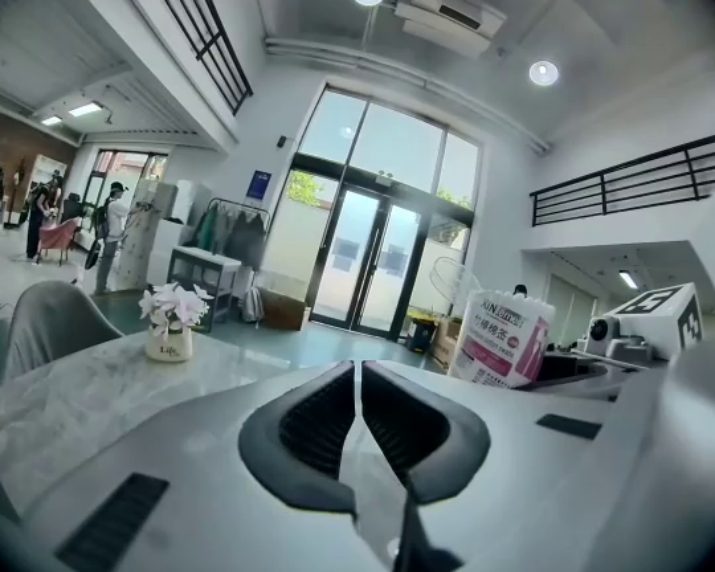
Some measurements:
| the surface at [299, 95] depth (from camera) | 250.0 centimetres |
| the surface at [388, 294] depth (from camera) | 337.5 centimetres |
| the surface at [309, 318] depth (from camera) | 325.0 centimetres |
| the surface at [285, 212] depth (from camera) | 300.3 centimetres |
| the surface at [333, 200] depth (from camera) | 307.6 centimetres |
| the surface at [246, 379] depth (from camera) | 45.3 centimetres |
